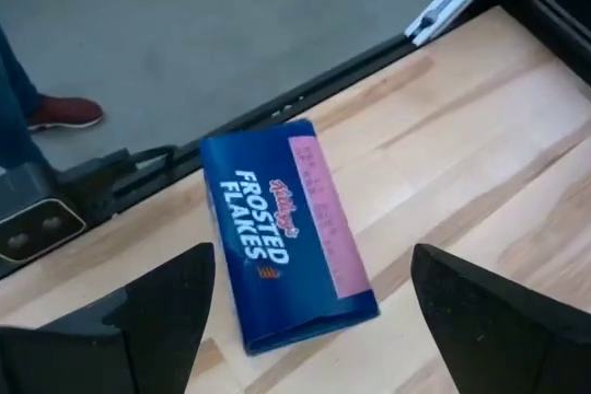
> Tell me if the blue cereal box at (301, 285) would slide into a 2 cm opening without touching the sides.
No.
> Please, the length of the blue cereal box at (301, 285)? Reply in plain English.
My estimate is 6.4 cm.
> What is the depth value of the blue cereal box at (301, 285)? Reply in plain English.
About 9.9 cm.
